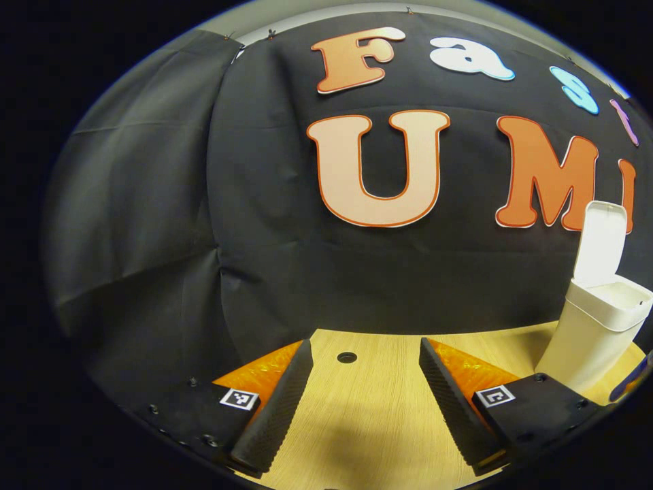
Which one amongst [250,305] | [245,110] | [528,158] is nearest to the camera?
[528,158]

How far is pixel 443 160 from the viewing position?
378mm

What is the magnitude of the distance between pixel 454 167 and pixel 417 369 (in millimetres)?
581

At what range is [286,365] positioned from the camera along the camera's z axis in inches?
4.14

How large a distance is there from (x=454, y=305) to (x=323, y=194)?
47.4 centimetres

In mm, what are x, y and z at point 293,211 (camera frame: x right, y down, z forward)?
(-84, -93, 535)

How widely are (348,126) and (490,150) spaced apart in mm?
322

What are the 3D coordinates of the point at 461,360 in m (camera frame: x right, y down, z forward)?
(0.073, 0.075, 0.089)

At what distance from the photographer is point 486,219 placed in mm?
387

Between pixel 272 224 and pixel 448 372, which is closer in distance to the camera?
pixel 448 372

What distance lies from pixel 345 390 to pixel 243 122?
0.78 meters

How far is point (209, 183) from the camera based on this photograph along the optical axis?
0.42m

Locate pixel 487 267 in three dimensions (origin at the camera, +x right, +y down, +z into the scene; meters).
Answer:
(0.390, 0.062, 0.425)

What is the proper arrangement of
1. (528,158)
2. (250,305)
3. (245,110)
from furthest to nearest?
1. (250,305)
2. (245,110)
3. (528,158)

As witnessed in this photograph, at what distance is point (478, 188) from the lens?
372 millimetres

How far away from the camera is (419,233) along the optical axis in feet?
1.50

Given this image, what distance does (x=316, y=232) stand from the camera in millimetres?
545

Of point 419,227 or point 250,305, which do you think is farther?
point 250,305

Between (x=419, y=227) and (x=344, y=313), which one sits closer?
(x=419, y=227)

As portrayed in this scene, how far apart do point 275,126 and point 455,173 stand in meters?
0.44

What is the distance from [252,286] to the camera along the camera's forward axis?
0.53m

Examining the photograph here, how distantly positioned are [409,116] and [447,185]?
192mm

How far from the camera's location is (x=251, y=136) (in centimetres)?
43.9
